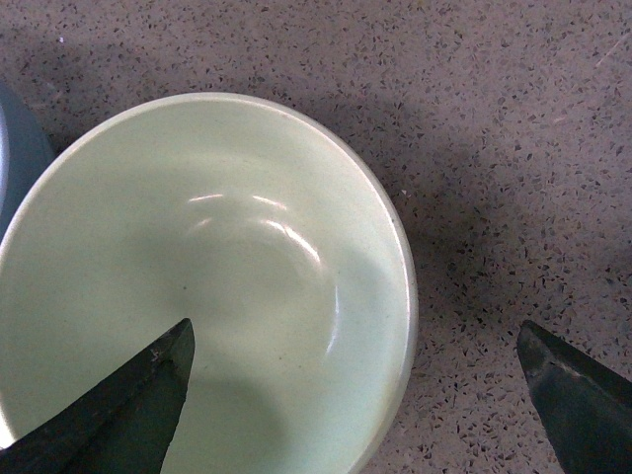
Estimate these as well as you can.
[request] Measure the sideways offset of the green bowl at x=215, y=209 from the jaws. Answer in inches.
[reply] left by 2in
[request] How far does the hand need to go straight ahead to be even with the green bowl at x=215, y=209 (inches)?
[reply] 3in
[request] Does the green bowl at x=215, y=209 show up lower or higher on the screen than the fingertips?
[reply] higher
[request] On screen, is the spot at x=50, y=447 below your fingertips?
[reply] yes
